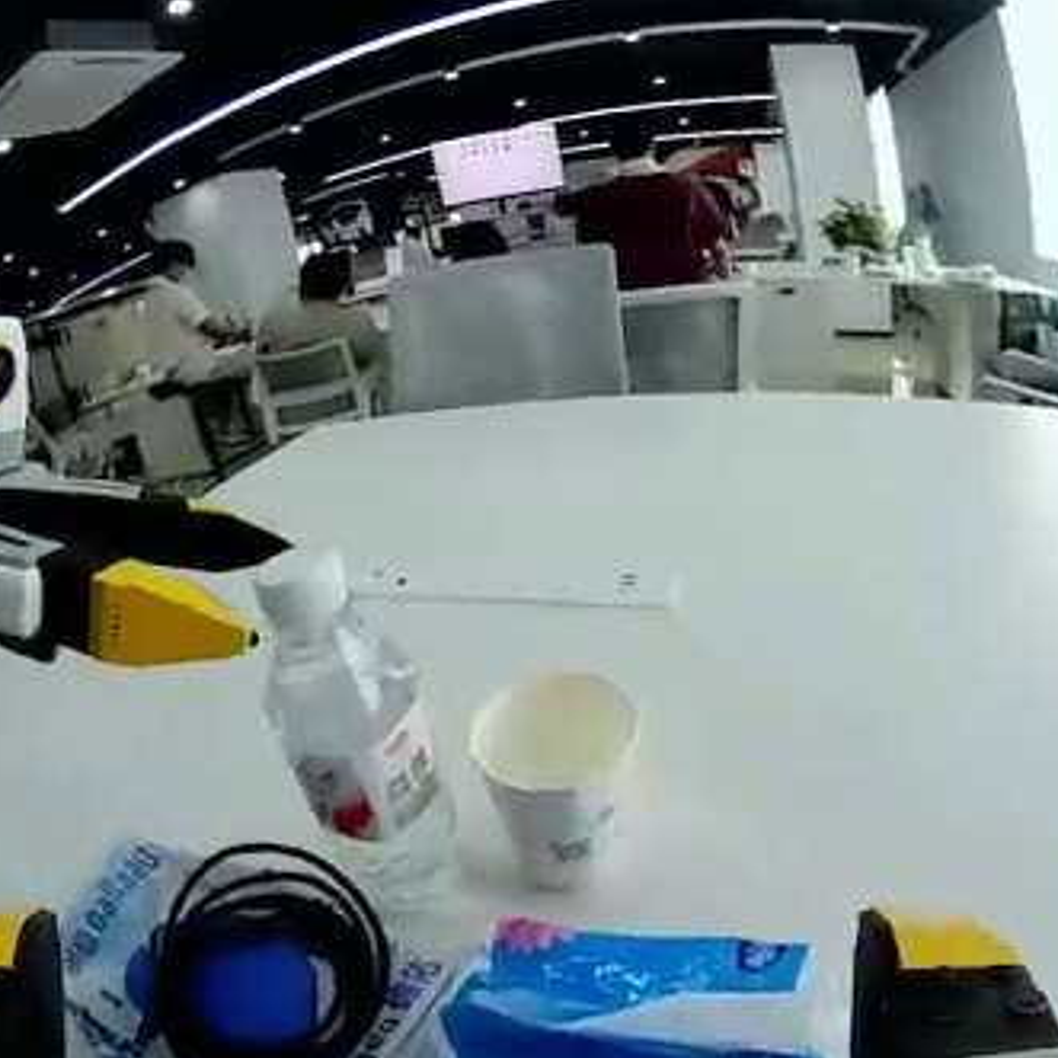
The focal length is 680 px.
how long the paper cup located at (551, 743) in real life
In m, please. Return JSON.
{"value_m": 0.086}
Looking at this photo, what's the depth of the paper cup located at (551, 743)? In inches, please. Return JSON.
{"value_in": 11.5}
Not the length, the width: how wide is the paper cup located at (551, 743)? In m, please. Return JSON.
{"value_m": 0.061}
